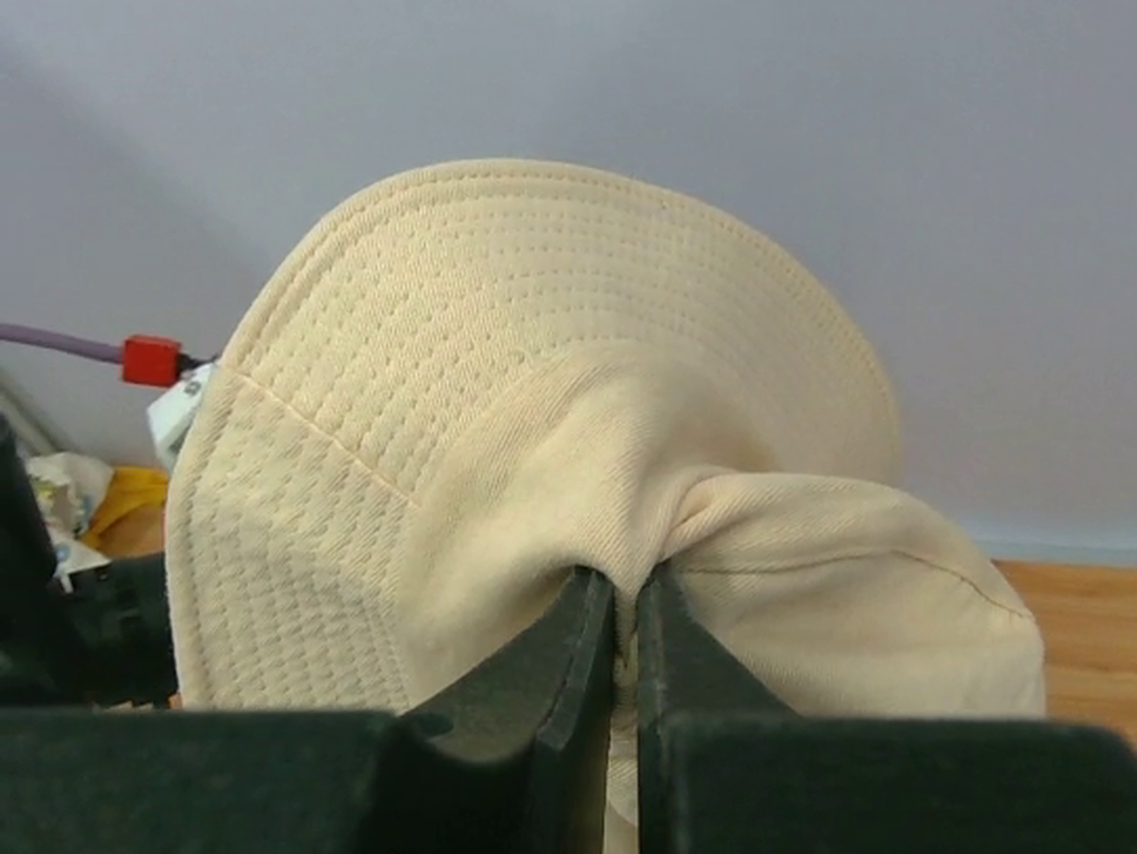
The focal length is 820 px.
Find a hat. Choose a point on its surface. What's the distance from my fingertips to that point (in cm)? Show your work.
Where the fingertips would meet: at (629, 576), depth ~ 14.9 cm
Hat: at (515, 374), depth ~ 15.1 cm
Forward = object depth - fingertip depth = 15.1 - 14.9 = 0.2 cm
Right of the fingertips ~ -2.1 cm
Down from the fingertips ~ -3.7 cm
Total distance = sqrt(forward**2 + right**2 + down**2) = sqrt(0.2**2 + (-2.1)**2 + (-3.7)**2) = 4.3 cm
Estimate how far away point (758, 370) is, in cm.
18.7
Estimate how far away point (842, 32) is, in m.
0.459
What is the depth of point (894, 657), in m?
0.152
